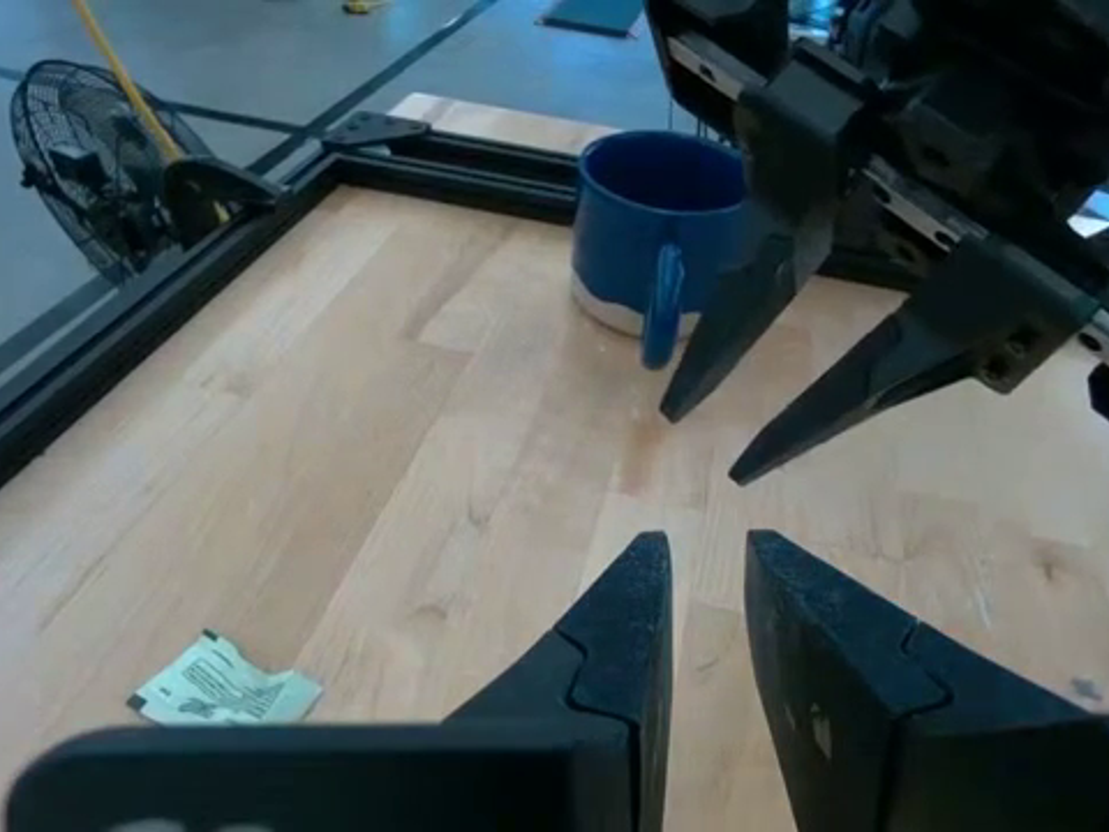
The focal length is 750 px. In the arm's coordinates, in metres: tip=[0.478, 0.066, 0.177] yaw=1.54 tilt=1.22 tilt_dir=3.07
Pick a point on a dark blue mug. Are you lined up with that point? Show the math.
Dark blue mug: pixel (650, 232)
Going straight down, the gripper lands: below the picture
Offset right in the picture ≈ 0.007 m
Offset up in the picture ≈ 0.286 m
Picture right, in the arm's axes = (cos(yaw), sin(yaw)) = (cos(1.54), sin(1.54)) = (0.031, 1.000)
Picture up, in the arm's axes = (-sin(yaw), cos(yaw)) = (-1.000, 0.031)
Move = offset right × picture right + offset up × picture up = 0.007 × (0.031, 1.000) + 0.286 × (-1.000, 0.031) = (-0.286, 0.016) m
Goal = tip + move = (0.478, 0.066) + (-0.286, 0.016) = (0.192, 0.082) m
Length of the move = √((-0.286)² + 0.016²) = 0.286 m
Lined up (within 0.02 m)? 0.286 ≥ 0.02, so no
